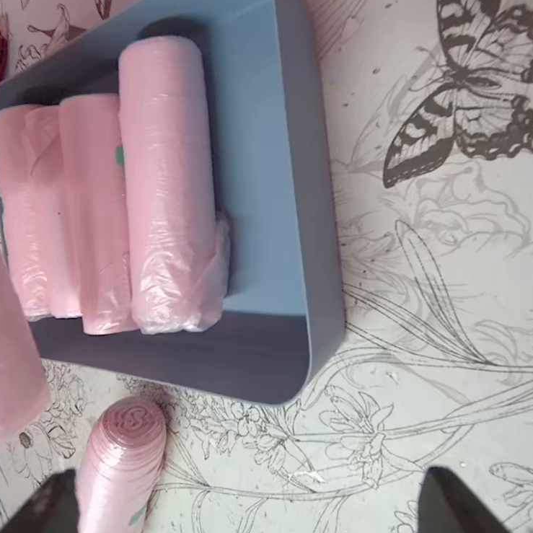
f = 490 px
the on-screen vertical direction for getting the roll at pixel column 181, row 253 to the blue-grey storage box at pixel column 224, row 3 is up
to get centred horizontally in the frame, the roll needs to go right.
